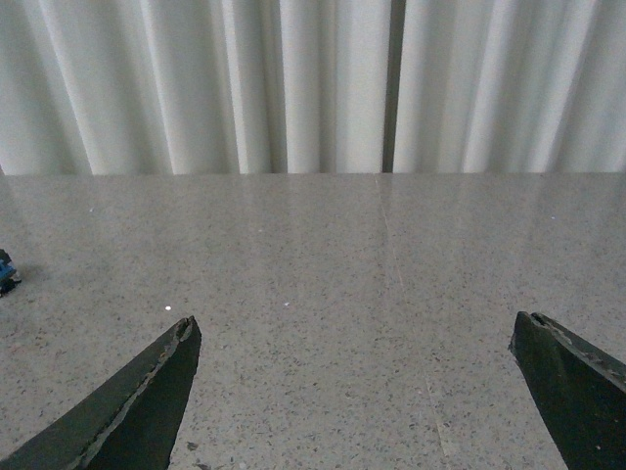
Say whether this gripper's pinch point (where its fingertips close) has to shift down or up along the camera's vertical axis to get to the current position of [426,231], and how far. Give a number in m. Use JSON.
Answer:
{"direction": "up", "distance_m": 0.032}

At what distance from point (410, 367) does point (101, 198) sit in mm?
506

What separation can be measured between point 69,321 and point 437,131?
1.916 feet

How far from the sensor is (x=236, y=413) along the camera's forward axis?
0.262 m

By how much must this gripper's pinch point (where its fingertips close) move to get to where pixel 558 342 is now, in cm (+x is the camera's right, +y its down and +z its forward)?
(4.5, 0.0, -1.7)

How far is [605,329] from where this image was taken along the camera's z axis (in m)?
0.327

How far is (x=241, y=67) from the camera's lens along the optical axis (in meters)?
0.583

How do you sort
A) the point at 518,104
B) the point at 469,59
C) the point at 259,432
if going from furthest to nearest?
the point at 518,104, the point at 469,59, the point at 259,432

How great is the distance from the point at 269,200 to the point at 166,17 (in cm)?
30.2

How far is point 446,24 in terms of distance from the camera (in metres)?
0.564

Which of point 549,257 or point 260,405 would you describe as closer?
point 260,405

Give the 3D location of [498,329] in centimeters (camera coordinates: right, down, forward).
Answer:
(15.6, 7.6, 32.8)

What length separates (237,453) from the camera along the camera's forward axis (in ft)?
0.779

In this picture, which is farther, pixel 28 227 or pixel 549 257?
pixel 28 227

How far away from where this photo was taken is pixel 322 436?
0.809ft

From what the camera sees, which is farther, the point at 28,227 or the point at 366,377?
the point at 28,227

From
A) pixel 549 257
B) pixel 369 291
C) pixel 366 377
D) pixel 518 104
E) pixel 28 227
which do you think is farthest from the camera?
pixel 518 104

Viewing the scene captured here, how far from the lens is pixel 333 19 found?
57.1 centimetres

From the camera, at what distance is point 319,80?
2.014 ft

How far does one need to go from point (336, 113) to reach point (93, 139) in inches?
16.02

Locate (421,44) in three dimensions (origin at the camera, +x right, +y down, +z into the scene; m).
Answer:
(0.156, -0.283, 0.560)

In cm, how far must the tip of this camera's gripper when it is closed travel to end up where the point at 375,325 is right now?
24.3

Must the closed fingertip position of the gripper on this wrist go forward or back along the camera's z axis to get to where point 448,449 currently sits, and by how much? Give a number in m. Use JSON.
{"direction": "forward", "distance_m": 0.137}

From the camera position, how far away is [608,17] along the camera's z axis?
55.8cm

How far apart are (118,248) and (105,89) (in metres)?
0.318

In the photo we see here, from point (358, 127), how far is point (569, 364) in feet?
1.945

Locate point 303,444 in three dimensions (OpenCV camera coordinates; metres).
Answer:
(-0.006, 0.128, 0.242)
